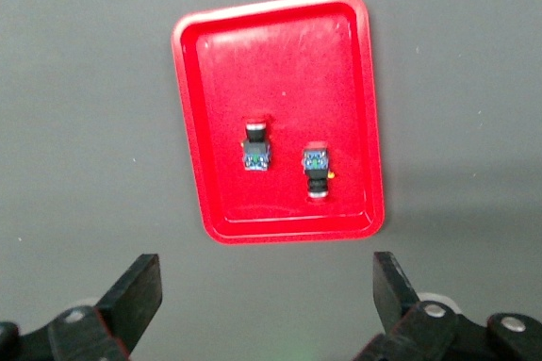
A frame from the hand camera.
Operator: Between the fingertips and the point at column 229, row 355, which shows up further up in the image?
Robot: The fingertips
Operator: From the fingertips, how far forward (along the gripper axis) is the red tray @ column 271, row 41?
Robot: ~13.9 inches
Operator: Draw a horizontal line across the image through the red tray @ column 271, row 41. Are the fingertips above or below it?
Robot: Below
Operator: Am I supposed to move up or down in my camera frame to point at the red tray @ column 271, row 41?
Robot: Up
